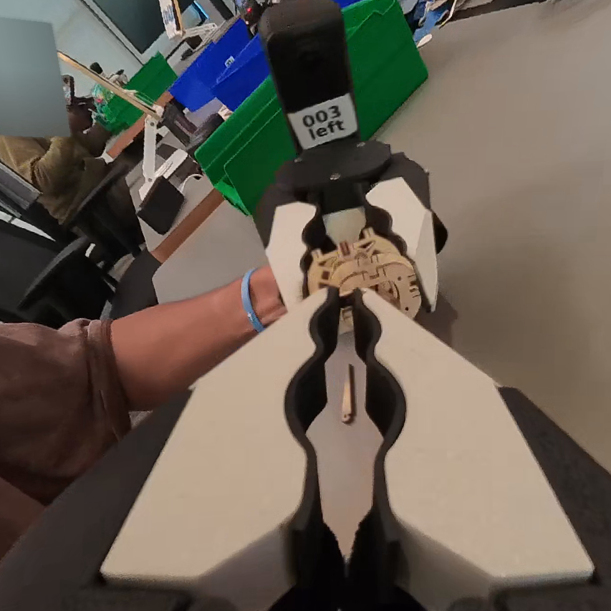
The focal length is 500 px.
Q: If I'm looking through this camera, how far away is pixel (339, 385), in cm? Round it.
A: 37 centimeters
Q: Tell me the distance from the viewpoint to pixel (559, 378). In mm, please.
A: 248 millimeters
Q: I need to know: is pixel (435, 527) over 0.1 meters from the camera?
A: no
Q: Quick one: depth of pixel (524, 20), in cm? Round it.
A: 56 centimeters
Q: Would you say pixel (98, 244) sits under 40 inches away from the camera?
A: no
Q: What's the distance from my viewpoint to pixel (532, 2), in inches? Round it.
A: 23 inches
